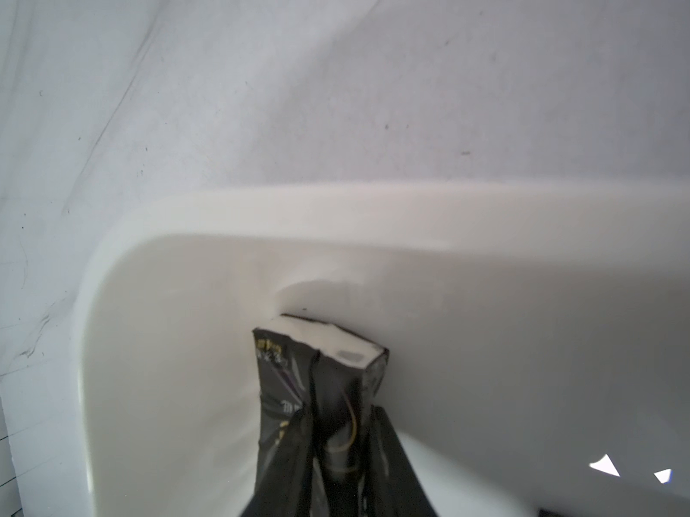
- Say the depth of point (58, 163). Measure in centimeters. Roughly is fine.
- That's 20 cm.
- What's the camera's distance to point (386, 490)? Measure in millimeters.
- It's roughly 63 mm from the lens.
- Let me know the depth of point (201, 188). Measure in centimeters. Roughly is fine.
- It's about 13 cm away.
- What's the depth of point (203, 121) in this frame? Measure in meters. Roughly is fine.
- It's 0.12 m away.
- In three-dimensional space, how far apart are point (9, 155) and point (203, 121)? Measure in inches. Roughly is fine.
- I'd say 10 in.
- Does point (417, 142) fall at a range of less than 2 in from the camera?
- No
